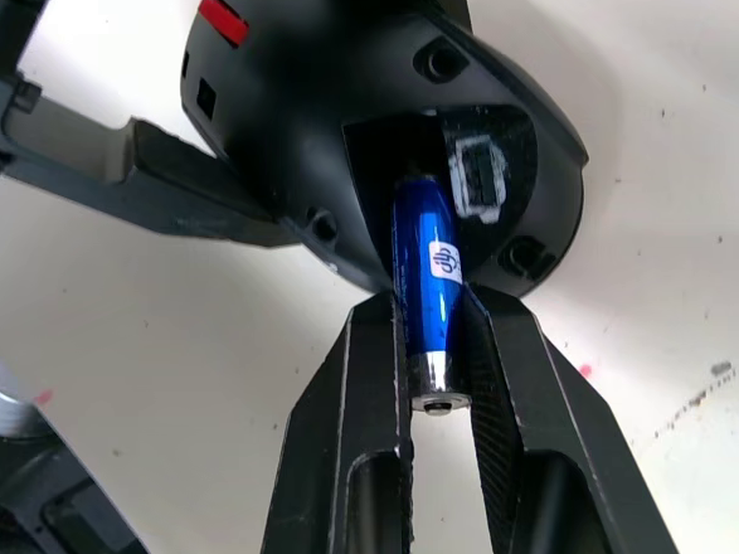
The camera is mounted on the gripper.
camera range to the point at (62, 383)	0.172 metres.
direct distance the point at (62, 383)–the point at (249, 261)	0.090 metres.
measured distance the point at (252, 325) to the point at (325, 155)	0.066 metres.
lens-to-point at (325, 155) distance	0.097 metres.
depth at the point at (433, 377)	0.084 metres.
point-to-point distance the point at (433, 377)–the point at (655, 15)	0.091 metres.
the point at (252, 325) depth from viewpoint	0.145 metres.
the point at (249, 261) depth estimate	0.143 metres.
